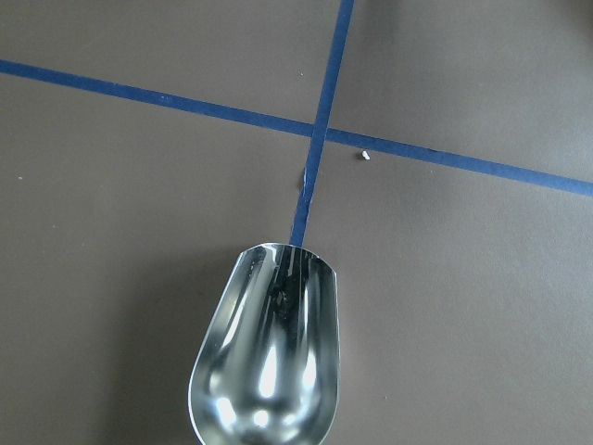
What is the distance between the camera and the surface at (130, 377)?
31.7 centimetres.
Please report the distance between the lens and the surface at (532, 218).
32.9 centimetres.
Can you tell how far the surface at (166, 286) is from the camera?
32.2 centimetres.
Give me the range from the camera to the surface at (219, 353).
29.1 centimetres.
